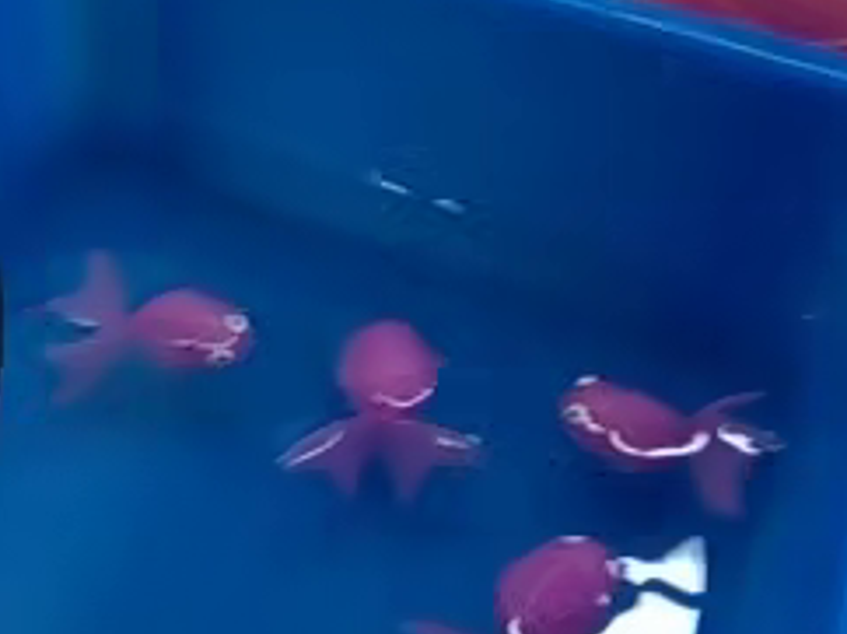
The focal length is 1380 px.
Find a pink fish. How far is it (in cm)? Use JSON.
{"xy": [386, 369], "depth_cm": 26.4}
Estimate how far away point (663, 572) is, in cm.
23.6
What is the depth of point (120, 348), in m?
0.268
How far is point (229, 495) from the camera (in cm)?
24.5
